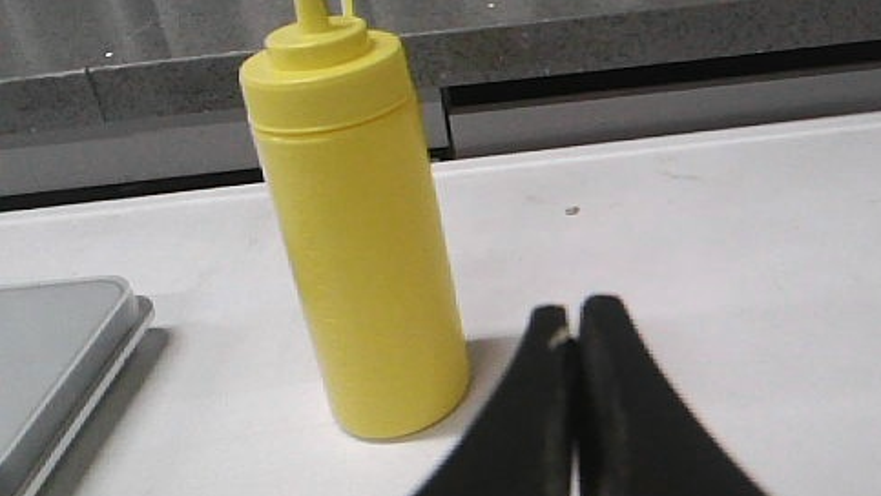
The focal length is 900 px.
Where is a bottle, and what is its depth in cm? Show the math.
Position in the image: (331, 99)
Opposite edges: (277, 213), (429, 172)
Apparent size = √((429 − 277)² + (213 − 172)²) = 157 px
Actual size ≈ 5.8 cm
Depth = focal length × actual size ÷ apparent size = 900 × 5.8 ÷ 157 = 33.2 cm
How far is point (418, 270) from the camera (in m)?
0.355
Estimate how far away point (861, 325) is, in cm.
41.3
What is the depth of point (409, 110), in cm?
34.0
